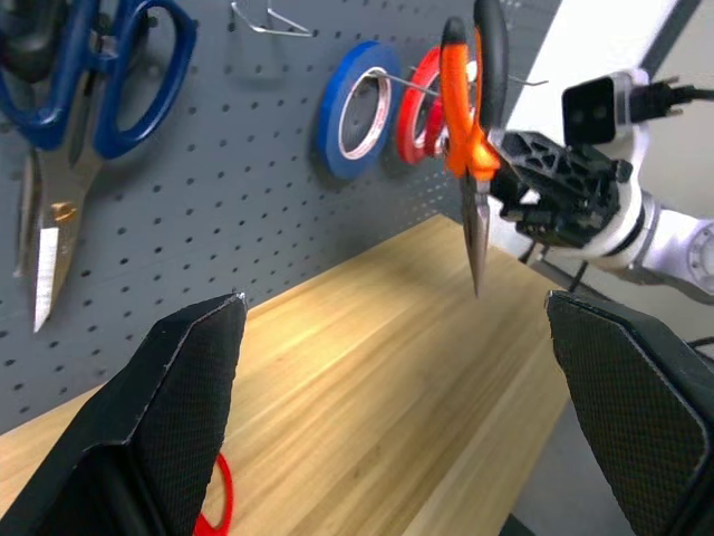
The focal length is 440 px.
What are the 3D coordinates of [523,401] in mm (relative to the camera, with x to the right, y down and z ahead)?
(171, 133, 441)

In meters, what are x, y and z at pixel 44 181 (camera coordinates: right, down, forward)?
(-0.136, -0.039, 0.190)

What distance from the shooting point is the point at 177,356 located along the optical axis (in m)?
0.069

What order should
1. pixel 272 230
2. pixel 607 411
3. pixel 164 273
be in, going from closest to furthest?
pixel 607 411 → pixel 164 273 → pixel 272 230

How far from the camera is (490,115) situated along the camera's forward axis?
8.85 inches

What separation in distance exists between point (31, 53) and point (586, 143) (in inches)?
11.49

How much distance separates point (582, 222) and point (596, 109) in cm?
7.0

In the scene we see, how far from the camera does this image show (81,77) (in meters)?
0.180

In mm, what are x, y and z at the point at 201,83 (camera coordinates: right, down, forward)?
(-90, -110, 257)

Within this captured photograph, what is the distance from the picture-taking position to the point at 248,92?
0.287 meters

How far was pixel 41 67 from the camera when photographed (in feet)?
0.571

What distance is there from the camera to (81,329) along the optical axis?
0.294 metres

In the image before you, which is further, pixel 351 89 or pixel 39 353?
pixel 351 89

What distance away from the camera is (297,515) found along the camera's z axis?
1.004 feet

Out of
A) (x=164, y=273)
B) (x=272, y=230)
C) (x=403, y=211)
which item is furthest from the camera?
(x=403, y=211)

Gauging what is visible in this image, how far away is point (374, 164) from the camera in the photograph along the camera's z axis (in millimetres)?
466

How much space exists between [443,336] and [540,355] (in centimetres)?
12.0

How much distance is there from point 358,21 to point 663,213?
0.264 meters

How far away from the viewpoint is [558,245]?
0.310 meters

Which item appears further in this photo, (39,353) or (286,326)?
(286,326)

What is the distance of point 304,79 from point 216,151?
0.084 metres

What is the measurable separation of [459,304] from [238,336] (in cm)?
46.4

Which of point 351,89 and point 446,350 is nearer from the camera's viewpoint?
point 351,89
